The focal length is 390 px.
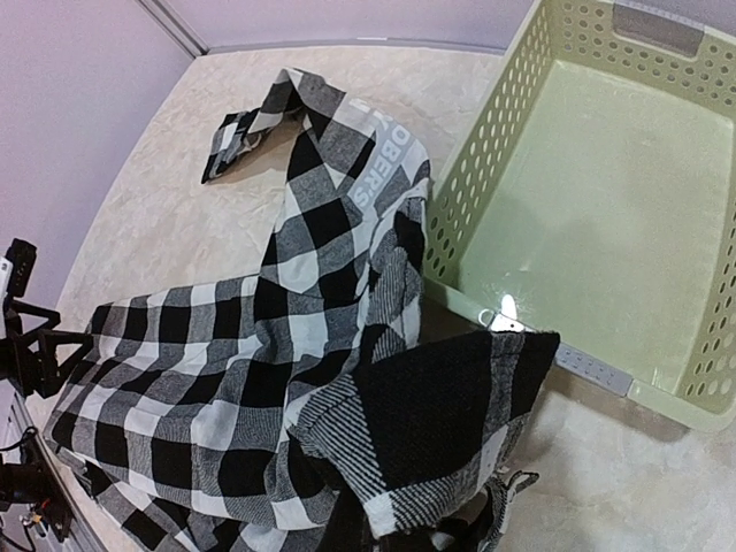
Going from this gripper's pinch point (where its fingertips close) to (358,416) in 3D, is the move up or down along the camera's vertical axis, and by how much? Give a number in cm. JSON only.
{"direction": "up", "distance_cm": 2.0}

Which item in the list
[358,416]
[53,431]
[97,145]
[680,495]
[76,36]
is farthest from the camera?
[97,145]

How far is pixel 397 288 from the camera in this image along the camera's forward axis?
194mm

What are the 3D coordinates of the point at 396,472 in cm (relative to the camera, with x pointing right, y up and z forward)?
(0.6, -4.3, 7.8)

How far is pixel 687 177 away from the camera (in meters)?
0.240

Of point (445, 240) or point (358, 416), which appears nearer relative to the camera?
point (358, 416)

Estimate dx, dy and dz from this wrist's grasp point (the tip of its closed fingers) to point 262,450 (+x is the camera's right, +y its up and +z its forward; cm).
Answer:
(-8.0, -7.6, 16.9)

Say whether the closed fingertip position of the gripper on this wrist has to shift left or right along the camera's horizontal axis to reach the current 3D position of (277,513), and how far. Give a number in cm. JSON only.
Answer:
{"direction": "left", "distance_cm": 6.6}

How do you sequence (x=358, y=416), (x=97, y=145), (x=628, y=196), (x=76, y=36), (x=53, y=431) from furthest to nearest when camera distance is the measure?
(x=97, y=145) → (x=76, y=36) → (x=53, y=431) → (x=628, y=196) → (x=358, y=416)

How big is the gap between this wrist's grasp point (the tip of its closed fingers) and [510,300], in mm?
204

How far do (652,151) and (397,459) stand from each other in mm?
324

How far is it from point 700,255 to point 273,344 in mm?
353

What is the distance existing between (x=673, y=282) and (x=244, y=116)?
46.9 centimetres

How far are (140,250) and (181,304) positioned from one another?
0.136 metres

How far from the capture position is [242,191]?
410 mm

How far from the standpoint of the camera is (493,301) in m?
0.273

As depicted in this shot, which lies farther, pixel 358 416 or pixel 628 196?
pixel 628 196

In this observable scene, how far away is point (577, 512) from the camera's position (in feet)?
0.668

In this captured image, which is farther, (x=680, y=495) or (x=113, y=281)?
(x=113, y=281)

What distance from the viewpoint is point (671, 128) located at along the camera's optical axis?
255mm

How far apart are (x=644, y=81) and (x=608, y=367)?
0.285m

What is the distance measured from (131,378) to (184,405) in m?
0.096

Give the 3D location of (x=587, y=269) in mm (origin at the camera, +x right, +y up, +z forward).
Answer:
(157, 4, 254)

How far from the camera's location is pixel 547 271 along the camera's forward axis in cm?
26.4

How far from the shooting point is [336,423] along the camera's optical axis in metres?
0.088

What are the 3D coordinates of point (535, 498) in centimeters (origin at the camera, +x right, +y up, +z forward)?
(11.1, -15.0, 21.8)

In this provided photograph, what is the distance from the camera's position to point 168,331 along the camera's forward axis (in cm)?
37.9
